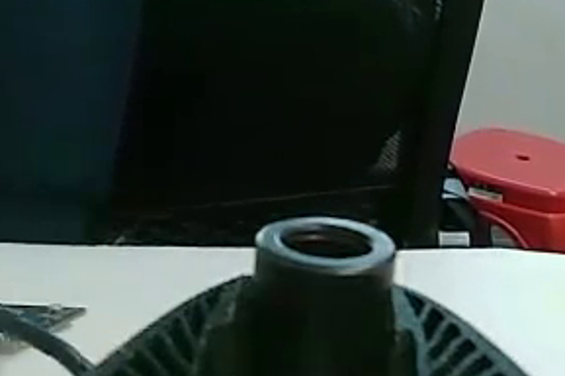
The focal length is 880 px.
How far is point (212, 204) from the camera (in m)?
0.806
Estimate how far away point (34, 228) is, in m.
0.684
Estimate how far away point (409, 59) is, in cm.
79.5
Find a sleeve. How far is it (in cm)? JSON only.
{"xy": [317, 367], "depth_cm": 12.5}
